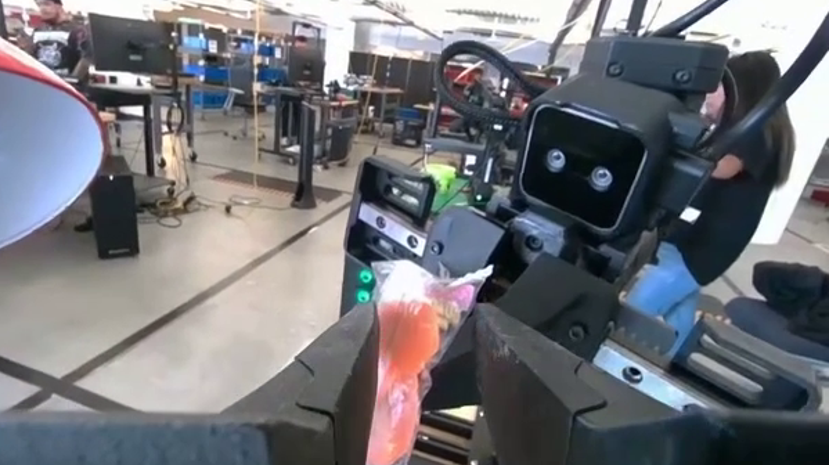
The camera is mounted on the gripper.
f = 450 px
- fingertip aim correction toward the red lamp at [21, 122] (metres): left by 0.146 / up by 0.043
- the red lamp at [21, 122] ahead of fingertips along the gripper's axis (metres): 0.072
